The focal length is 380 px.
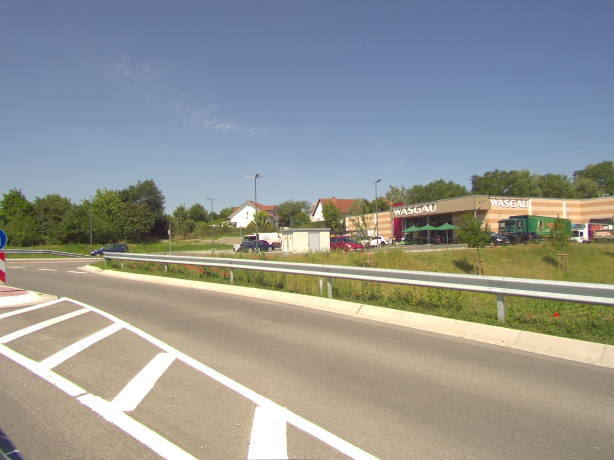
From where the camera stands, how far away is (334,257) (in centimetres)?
2824

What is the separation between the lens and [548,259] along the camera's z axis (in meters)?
35.6

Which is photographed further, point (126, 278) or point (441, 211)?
point (441, 211)

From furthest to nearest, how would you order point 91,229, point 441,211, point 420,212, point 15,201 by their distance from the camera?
point 15,201
point 91,229
point 420,212
point 441,211

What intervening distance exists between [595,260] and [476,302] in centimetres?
2212

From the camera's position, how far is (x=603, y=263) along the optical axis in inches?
1475

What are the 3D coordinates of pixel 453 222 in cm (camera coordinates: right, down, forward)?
(2240, -114, 6037)

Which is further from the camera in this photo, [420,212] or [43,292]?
[420,212]

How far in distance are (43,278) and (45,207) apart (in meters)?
72.8

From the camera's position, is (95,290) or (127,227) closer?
(95,290)

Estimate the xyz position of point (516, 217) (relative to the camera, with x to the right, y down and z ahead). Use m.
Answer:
(25.43, -1.50, 48.30)

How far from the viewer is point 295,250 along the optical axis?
29363mm

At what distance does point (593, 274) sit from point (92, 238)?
239 ft

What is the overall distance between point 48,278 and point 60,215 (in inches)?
2857

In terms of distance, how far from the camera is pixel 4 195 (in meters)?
71.6

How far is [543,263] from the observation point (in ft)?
114

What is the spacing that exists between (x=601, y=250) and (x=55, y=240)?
3037 inches

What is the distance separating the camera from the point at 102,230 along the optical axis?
68.8 metres

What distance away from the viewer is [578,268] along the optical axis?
34929 millimetres

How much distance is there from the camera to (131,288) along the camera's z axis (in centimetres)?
1155

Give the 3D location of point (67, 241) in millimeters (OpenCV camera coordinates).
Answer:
(-43095, 2060, 66479)

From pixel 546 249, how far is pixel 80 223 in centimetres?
6920

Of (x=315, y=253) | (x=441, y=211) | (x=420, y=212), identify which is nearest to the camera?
(x=315, y=253)
